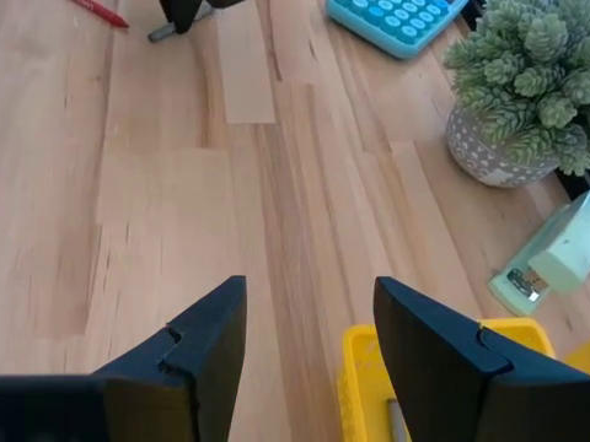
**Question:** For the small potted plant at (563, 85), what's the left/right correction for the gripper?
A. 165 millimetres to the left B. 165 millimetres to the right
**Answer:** B

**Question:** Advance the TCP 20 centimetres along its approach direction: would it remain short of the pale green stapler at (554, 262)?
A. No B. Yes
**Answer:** A

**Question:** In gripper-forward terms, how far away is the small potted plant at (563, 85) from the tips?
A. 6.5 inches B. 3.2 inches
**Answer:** A

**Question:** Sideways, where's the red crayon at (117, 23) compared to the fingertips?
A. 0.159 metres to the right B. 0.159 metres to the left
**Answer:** B

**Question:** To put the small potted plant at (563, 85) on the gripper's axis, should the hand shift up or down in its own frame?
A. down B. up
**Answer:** B

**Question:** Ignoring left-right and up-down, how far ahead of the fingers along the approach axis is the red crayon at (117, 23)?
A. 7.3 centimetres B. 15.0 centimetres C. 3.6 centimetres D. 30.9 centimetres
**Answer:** D

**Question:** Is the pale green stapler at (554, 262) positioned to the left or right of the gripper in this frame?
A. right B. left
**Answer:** A

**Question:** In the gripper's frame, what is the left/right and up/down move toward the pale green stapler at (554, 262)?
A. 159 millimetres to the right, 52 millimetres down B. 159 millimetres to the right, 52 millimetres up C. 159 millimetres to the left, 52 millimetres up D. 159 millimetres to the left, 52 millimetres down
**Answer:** A

